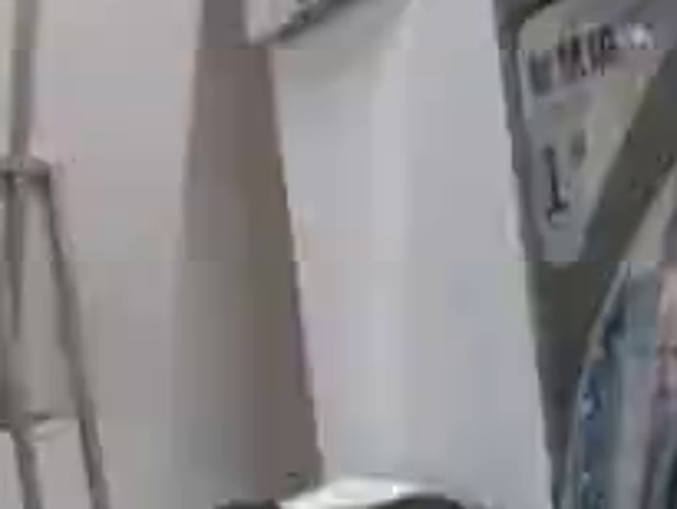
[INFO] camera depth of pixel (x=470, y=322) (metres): 1.97
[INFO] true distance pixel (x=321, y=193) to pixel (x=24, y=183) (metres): 0.82
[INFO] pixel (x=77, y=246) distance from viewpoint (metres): 1.70
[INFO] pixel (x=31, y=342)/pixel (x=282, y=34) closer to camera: pixel (x=31, y=342)
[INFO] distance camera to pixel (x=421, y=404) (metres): 2.11
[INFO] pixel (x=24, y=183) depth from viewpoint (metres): 1.60
